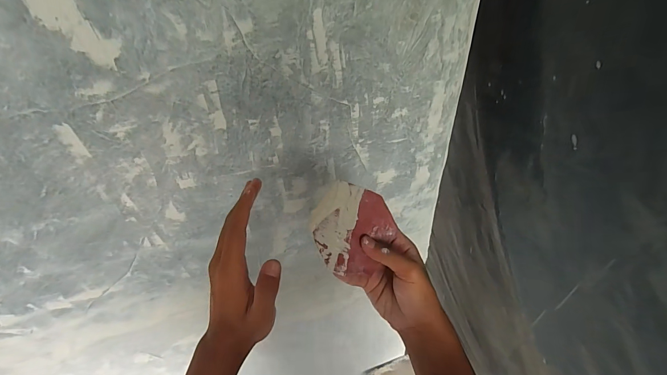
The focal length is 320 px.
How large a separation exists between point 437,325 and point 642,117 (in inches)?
12.29

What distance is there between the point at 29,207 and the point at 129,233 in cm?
11.6

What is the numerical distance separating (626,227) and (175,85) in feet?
1.89

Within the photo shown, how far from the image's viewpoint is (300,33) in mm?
388

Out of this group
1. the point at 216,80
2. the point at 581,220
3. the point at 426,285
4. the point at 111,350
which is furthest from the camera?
the point at 111,350

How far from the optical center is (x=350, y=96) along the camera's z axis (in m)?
0.45

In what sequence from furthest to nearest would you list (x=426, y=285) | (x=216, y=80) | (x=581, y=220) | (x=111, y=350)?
(x=111, y=350) → (x=581, y=220) → (x=216, y=80) → (x=426, y=285)

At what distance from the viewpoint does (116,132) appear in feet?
1.27

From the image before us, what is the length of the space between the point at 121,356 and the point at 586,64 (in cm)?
90.2

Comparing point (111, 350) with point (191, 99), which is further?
point (111, 350)

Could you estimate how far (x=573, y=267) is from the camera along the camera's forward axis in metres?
0.50

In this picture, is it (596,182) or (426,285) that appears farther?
(596,182)

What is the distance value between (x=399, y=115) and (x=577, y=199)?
281mm

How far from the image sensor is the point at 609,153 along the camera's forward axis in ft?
1.28

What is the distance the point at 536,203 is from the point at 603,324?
0.20 m

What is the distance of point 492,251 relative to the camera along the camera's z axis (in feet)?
2.32

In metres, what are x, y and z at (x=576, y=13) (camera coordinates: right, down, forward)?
(0.282, -0.201, 0.370)

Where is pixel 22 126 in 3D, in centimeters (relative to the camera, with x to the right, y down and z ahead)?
(-34.5, -6.7, 35.4)

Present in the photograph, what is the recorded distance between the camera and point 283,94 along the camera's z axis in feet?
1.40

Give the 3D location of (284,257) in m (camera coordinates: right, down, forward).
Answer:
(-0.092, 0.131, 0.599)

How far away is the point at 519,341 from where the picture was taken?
72.3cm

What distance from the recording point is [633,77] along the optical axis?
1.106ft

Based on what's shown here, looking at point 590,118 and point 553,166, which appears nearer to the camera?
point 590,118
